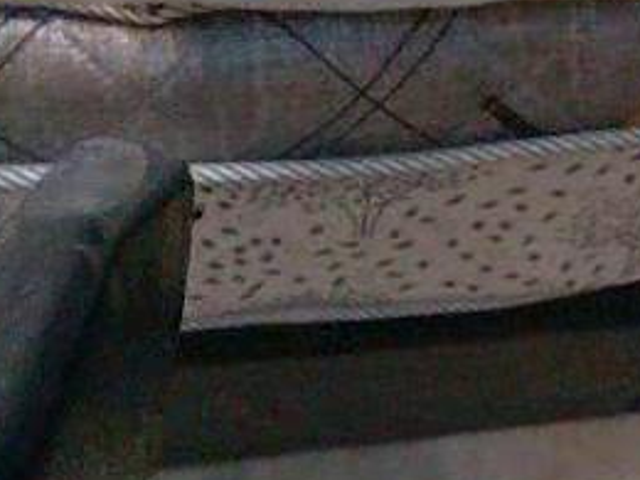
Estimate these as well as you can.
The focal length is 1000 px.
Query: I'd like to know the distance between the spot at (222, 92) and the spot at (441, 112). Give it in cm.
Result: 8.2 cm or so.
Query: Figure out the depth difference between the spot at (240, 326) and the closer spot at (306, 208)
Give it in cm.
Result: Estimated 10.4 cm.
Query: Which sits closer to the camera, the spot at (23, 345) or the spot at (496, 33), in this frame?
Result: The spot at (23, 345) is in front.
Query: What depth does the camera see the spot at (212, 139) at (cm)?
Result: Its depth is about 36.1 cm.
